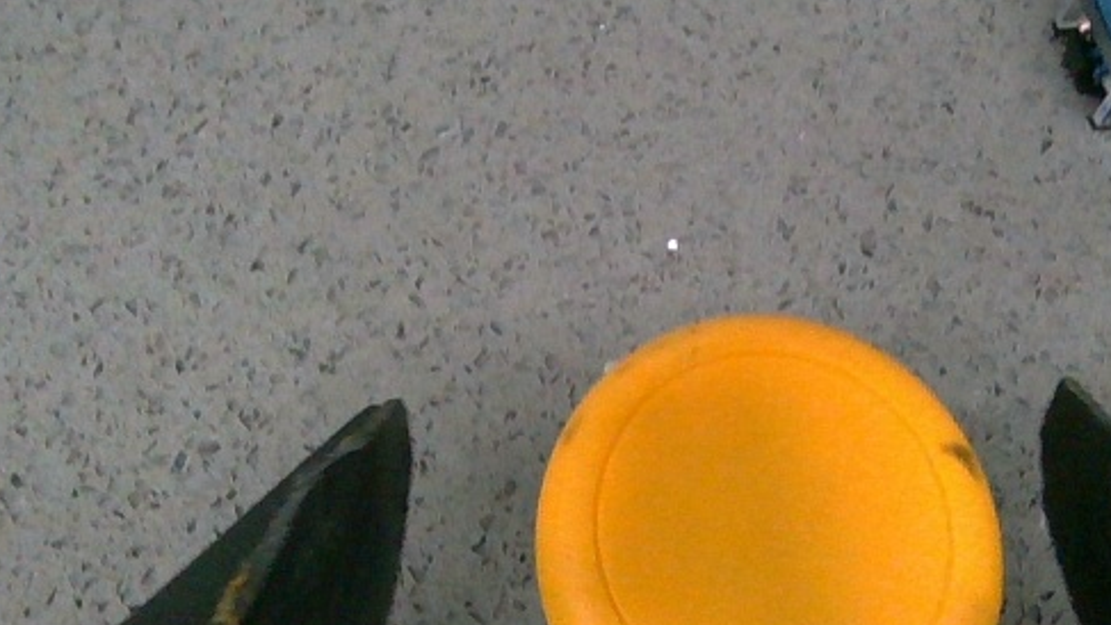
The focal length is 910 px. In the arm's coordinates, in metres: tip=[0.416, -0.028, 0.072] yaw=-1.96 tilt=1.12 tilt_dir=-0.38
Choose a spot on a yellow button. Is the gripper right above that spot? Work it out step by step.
Yellow button: at (769, 532)
Where the gripper would land: (706, 421)
Error right in the picture: about 0.003 m
Error up in the picture: about -0.018 m
Picture right, in the arm's axes = (cos(yaw), sin(yaw)) = (cos(-1.96), sin(-1.96)) = (-0.379, -0.925)
Picture up, in the arm's axes = (-sin(yaw), cos(yaw)) = (0.925, -0.379)
Move = error right * picture right + error up * picture up = 0.003 * (-0.379, -0.925) + (-0.018) * (0.925, -0.379) = (-0.018, 0.004) m
Goal = tip + move = (0.416, -0.028) + (-0.018, 0.004) = (0.398, -0.024) m
Length of the move = sqrt((-0.018)^2 + 0.004^2) = 0.018 m
Lined up (within 0.02 m)? 0.018 < 0.02, so yes
